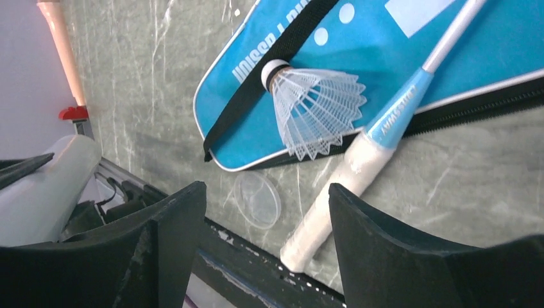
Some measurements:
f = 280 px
(1) Would a gripper moving from the white shuttlecock to the white tube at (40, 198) need to go rightward in the frame?
A) no
B) yes
Solution: A
(2) To shift a digital zoom from framing the white tube to framing the white shuttlecock, which horizontal direction must the view pan in the image, left or right?
A) right
B) left
Solution: A
(3) Does a band rising from the image's bottom edge touch the white tube before it touches the white shuttlecock?
A) no
B) yes
Solution: B
